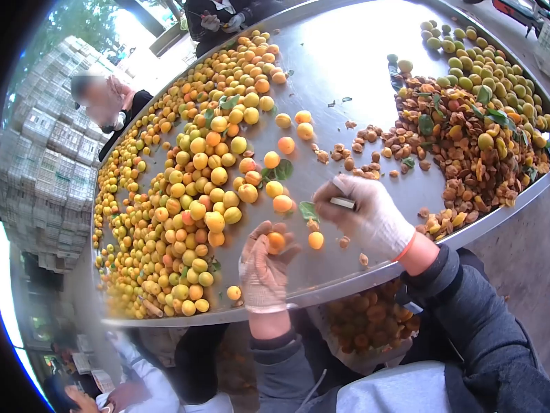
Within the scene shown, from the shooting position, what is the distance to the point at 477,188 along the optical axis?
0.880 feet

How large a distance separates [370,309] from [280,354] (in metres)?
0.325

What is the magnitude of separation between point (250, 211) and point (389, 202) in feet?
1.121

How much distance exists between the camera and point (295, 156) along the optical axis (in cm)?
48.5

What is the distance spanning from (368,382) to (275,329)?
0.542 ft

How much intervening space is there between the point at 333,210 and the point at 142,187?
853 mm

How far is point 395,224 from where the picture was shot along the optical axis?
0.209 m

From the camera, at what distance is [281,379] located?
256mm

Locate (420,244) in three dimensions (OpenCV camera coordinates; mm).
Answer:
(169, 45, 202)

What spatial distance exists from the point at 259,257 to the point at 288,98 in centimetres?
45.5

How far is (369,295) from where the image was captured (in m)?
0.487

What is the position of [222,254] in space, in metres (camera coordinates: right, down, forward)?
(-0.132, 0.117, 0.507)

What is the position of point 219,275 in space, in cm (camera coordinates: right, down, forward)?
(-14.4, 17.2, 50.2)

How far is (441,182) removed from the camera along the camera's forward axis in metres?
0.349

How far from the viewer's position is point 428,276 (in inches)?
7.87

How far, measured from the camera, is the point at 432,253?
19.6 cm

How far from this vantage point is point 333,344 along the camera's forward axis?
50.1 cm
